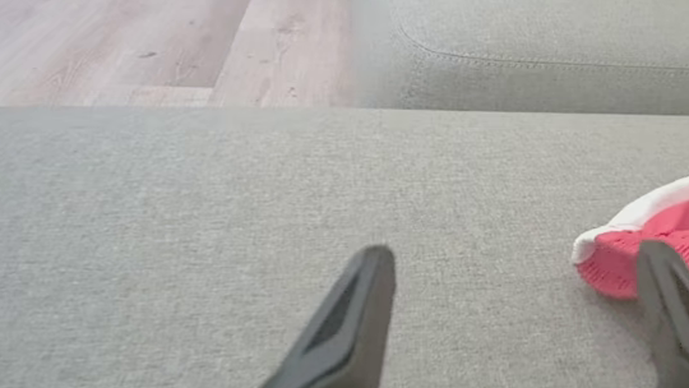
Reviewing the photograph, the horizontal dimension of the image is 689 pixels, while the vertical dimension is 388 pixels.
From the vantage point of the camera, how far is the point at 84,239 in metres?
0.293

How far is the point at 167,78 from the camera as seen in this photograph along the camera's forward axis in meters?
1.342

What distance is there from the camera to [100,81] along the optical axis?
1.324 metres

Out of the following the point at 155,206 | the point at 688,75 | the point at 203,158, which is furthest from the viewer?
the point at 688,75

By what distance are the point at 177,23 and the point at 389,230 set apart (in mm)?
1427

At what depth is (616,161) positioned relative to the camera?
33.9cm

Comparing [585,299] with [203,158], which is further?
[203,158]

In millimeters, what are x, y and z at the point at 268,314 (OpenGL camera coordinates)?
(-27, -45, -247)

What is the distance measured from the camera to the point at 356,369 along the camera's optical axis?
0.084m

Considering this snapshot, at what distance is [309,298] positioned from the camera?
253 mm

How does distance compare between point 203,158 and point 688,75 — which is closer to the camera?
point 203,158

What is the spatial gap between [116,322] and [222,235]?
57 mm

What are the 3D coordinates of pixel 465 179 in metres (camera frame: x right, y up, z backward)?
(0.062, 0.008, -0.323)

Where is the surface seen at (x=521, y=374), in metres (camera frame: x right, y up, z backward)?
(0.062, -0.065, -0.213)

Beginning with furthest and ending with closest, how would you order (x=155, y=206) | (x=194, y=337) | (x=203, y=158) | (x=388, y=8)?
(x=388, y=8), (x=203, y=158), (x=155, y=206), (x=194, y=337)

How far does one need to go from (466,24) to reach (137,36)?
1.062m

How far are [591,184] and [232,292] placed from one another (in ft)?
0.607

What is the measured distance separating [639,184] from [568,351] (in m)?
0.136

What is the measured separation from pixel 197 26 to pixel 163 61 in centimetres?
22.0

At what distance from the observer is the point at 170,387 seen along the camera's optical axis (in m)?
0.223

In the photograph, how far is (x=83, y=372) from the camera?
0.231 meters

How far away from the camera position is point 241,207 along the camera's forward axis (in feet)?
1.011

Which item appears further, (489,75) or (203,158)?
(489,75)
